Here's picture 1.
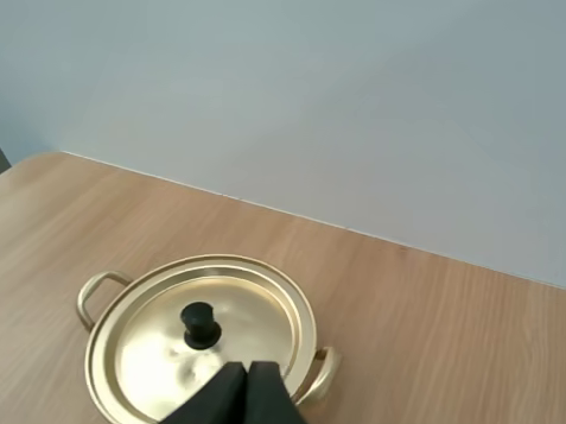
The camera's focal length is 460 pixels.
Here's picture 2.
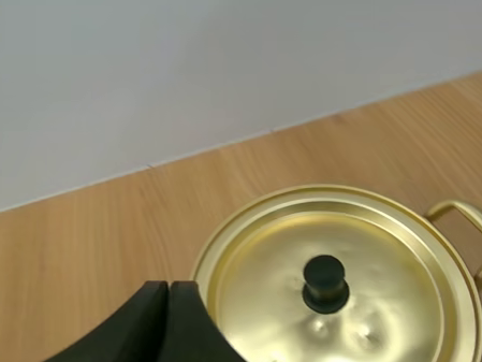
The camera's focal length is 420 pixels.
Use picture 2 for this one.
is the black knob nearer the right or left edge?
right
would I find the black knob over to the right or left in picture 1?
left
